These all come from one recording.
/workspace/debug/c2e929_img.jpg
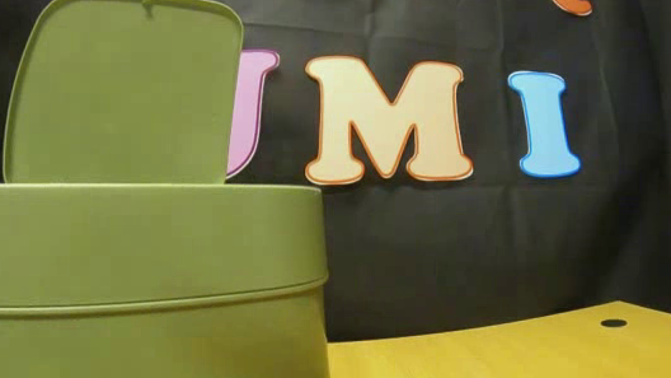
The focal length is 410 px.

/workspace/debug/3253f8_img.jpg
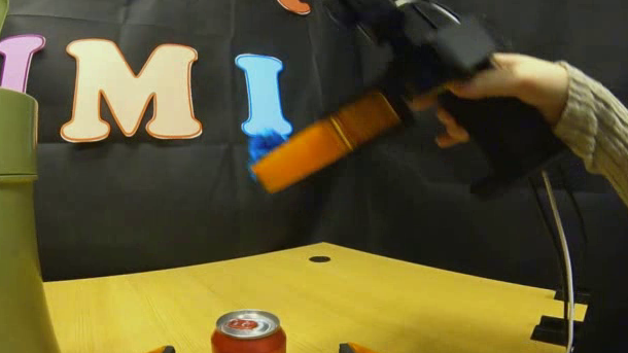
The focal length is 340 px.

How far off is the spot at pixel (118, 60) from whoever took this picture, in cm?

61.8 cm.

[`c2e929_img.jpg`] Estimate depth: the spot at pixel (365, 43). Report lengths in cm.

79.8 cm.

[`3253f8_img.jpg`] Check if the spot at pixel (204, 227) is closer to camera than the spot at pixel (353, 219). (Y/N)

Y.

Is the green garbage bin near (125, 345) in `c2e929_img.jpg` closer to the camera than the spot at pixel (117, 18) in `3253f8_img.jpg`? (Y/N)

Y.

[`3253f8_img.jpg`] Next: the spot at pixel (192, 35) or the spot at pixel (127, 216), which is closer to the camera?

The spot at pixel (127, 216).

